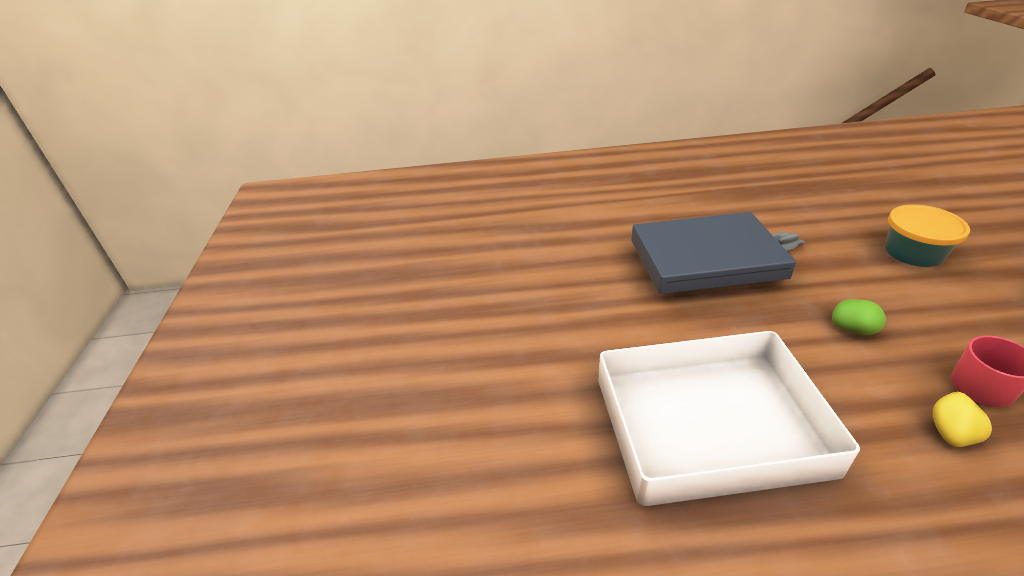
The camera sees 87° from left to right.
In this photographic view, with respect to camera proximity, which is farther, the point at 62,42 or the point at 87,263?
the point at 87,263

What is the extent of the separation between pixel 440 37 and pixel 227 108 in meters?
0.744

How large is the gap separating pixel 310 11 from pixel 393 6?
0.250 meters

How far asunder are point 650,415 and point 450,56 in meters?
1.532

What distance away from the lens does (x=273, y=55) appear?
170.5cm

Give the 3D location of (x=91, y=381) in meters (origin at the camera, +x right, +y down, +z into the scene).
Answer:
(-1.393, 0.310, 1.790)

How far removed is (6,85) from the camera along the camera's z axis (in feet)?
5.479

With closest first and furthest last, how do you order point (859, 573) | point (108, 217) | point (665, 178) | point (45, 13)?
point (859, 573) < point (665, 178) < point (45, 13) < point (108, 217)

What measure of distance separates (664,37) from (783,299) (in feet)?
4.595

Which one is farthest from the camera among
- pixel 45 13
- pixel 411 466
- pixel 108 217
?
pixel 108 217

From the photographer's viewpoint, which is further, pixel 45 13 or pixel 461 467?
pixel 45 13

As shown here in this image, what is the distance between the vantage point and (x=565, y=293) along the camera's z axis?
29.23 inches

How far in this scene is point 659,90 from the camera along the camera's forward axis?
6.295 ft

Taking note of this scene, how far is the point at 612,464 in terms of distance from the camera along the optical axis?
1.745 ft

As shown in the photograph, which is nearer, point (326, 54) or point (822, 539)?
point (822, 539)

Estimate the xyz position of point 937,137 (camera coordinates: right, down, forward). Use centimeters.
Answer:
(83.2, -29.4, 105.7)

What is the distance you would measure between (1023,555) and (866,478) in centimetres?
11.6

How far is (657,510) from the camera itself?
19.39 inches

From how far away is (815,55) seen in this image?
190.6cm

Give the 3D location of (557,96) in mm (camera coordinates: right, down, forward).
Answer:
(159, -670, 1890)

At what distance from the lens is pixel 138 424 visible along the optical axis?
1.977ft

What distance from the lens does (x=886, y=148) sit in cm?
103.2

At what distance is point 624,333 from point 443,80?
4.635ft
